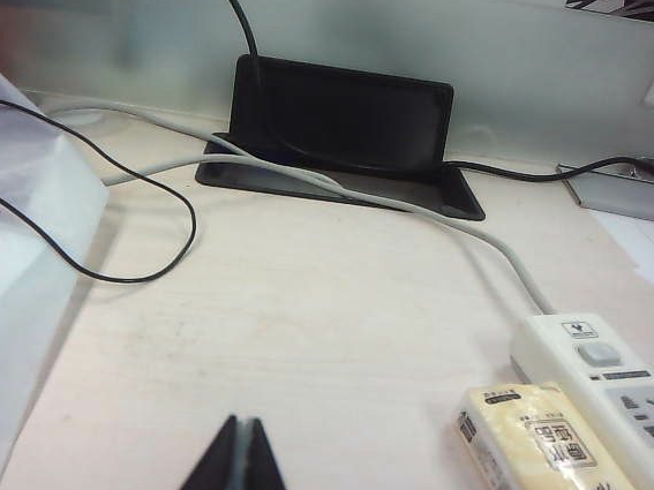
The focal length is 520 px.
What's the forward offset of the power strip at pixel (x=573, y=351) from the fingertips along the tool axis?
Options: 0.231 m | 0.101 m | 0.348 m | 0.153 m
0.153 m
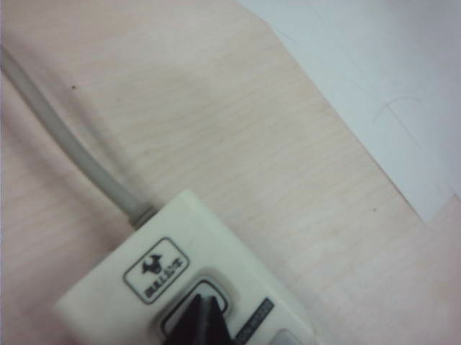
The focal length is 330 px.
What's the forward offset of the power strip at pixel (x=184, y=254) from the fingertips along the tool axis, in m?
0.012 m
